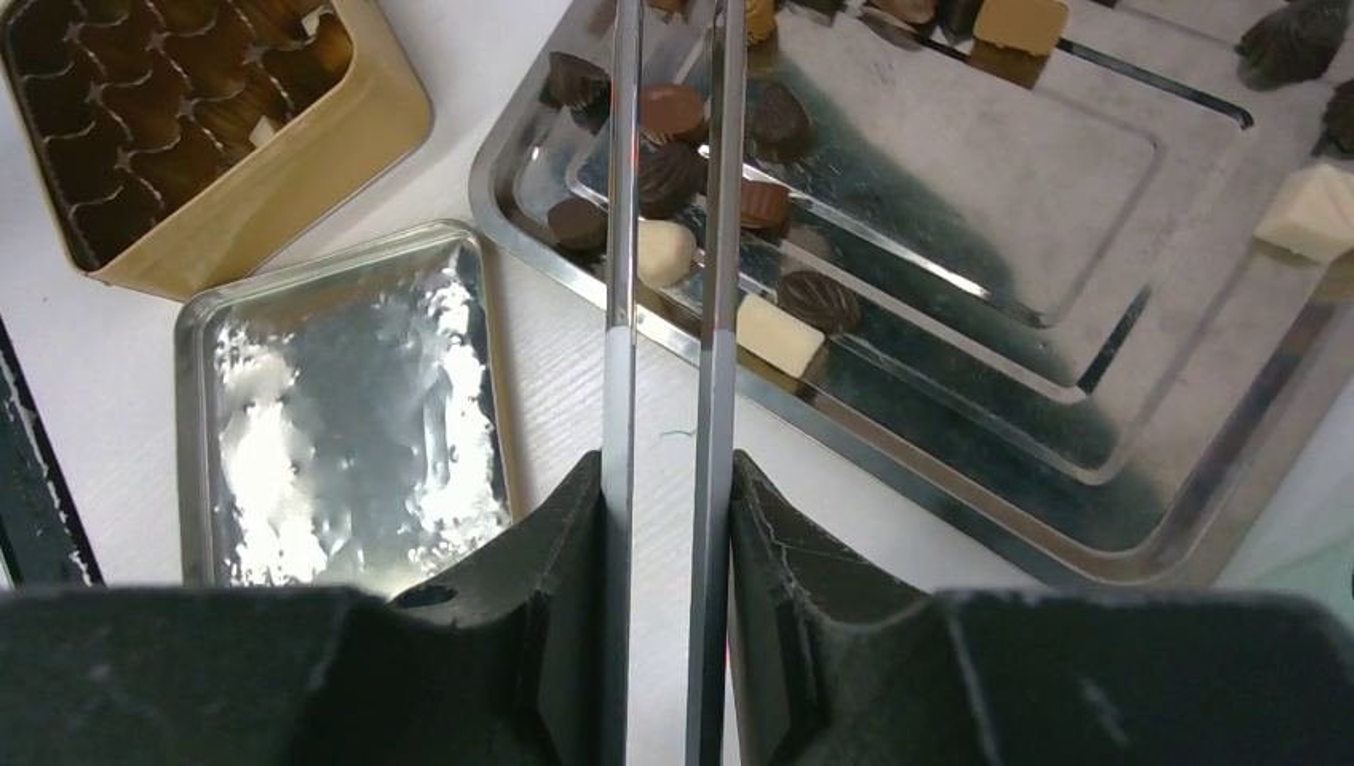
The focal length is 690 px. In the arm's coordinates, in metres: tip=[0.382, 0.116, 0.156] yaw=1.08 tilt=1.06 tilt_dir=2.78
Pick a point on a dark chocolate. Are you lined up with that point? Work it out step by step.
Dark chocolate: pixel (1295, 39)
Where the gripper would land if lowered vertically: (666, 462)
Error right in the picture ~ 0.211 m
Error up in the picture ~ 0.164 m
Picture right, in the arm's axes = (cos(yaw), sin(yaw)) = (cos(1.08), sin(1.08)) = (0.471, 0.882)
Picture up, in the arm's axes = (-sin(yaw), cos(yaw)) = (-0.882, 0.471)
Move = error right * picture right + error up * picture up = 0.211 * (0.471, 0.882) + 0.164 * (-0.882, 0.471) = (-0.045, 0.263) m
New position = tip + move = (0.382, 0.116) + (-0.045, 0.263) = (0.337, 0.379) m
Distance to move = sqrt((-0.045)**2 + 0.263**2) = 0.267 m
Lined up (within 0.02 m)? 0.267 >= 0.02, so no
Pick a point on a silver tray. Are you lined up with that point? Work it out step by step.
Silver tray: pixel (345, 455)
Where the gripper would land if lowered vertically: (666, 462)
Error right in the picture ~ -0.198 m
Error up in the picture ~ 0.012 m
Picture right, in the arm's axes = (cos(yaw), sin(yaw)) = (cos(1.08), sin(1.08)) = (0.471, 0.882)
Picture up, in the arm's axes = (-sin(yaw), cos(yaw)) = (-0.882, 0.471)
Move = error right * picture right + error up * picture up = -0.198 * (0.471, 0.882) + 0.012 * (-0.882, 0.471) = (-0.104, -0.169) m
New position = tip + move = (0.382, 0.116) + (-0.104, -0.169) = (0.278, -0.053) m
Distance to move = sqrt((-0.104)**2 + (-0.169)**2) = 0.198 m
Lined up (within 0.02 m)? 0.198 >= 0.02, so no
